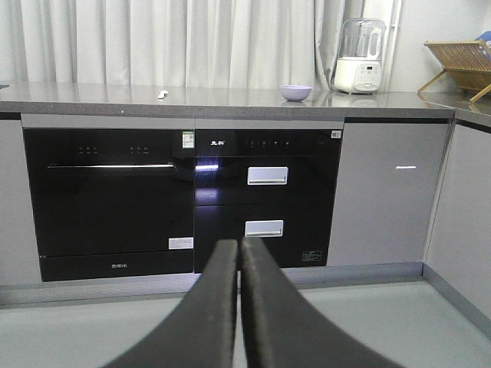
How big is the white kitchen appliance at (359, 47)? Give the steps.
Physical size ~ 37.4 cm
Edges: (356, 92), (361, 18)
Size in the image = sqrt((361 - 356)**2 + (92 - 18)**2) = 74 px
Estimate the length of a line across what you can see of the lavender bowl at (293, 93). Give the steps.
Physical size ~ 11.1 cm
Edges: (281, 93), (309, 93)
Size in the image = 309 - 281 = 28 px
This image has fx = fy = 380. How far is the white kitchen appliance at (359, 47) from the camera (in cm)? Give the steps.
Distance = focal length * physical size / size in the image = 380 * 37.4 / 74 = 192.1 cm
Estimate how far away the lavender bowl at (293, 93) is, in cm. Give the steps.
Distance = focal length * physical size / size in the image = 380 * 11.1 / 28 = 150.6 cm
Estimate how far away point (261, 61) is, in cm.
201.1
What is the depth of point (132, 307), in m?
1.556
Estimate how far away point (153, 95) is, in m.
1.578
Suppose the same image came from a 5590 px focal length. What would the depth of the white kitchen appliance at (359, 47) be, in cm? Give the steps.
Distance = focal length * physical size / size in the image = 5590 * 37.4 / 74 = 2825.2 cm
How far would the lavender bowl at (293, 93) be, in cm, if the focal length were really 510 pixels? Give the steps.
Distance = focal length * physical size / size in the image = 510 * 11.1 / 28 = 202.2 cm
